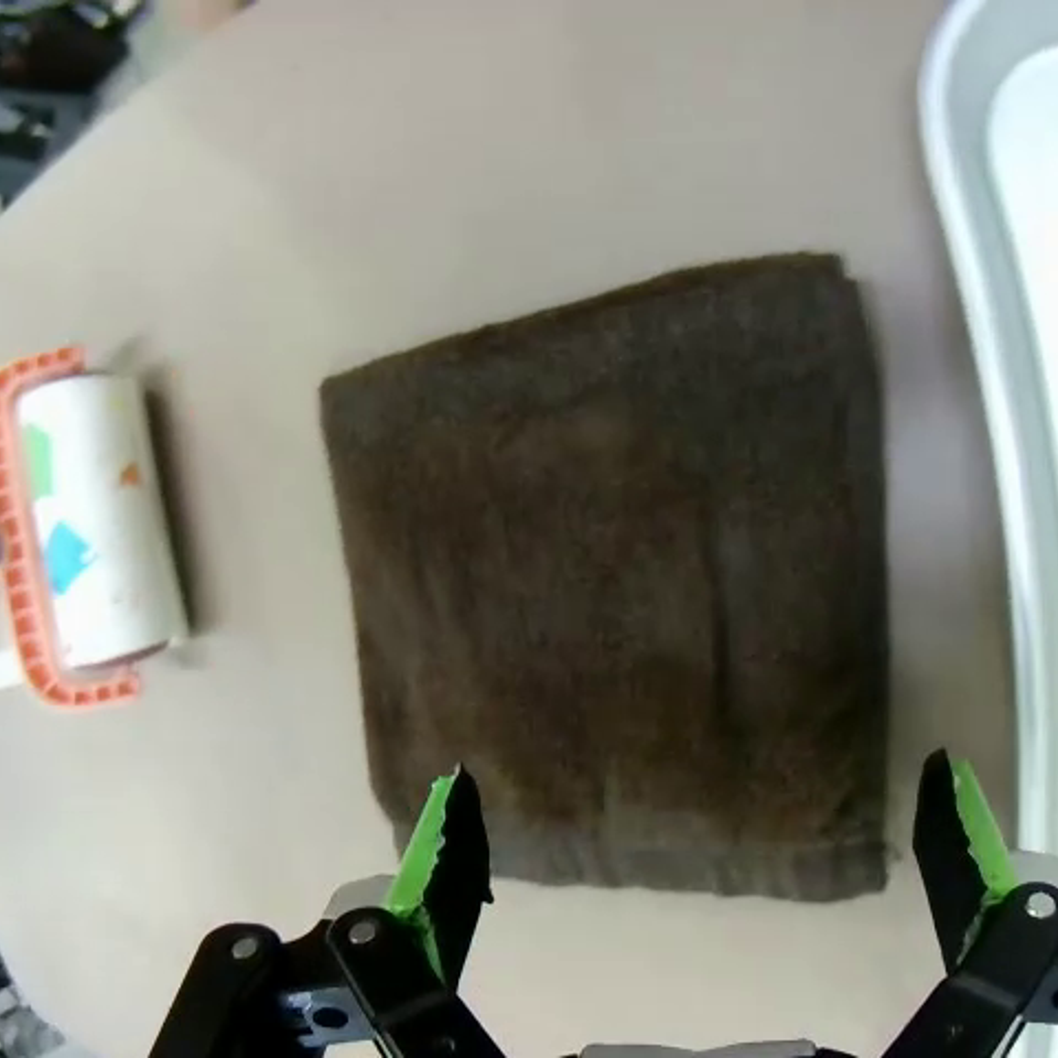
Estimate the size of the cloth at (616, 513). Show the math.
Real size ~ 16.2 cm
Endpoints: (587, 300), (667, 888)
Size in the image = sqrt((667 - 587)**2 + (888 - 300)**2) = 593 px
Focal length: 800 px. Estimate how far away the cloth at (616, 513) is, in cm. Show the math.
Distance from the camera = focal length * real size / size in the image = 800 * 16.2 / 593 = 21.9 cm
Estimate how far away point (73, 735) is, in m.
0.377
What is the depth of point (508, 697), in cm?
22.7
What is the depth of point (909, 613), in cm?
18.2
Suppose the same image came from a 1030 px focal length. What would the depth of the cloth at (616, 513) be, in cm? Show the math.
Distance from the camera = focal length * real size / size in the image = 1030 * 16.2 / 593 = 28.1 cm
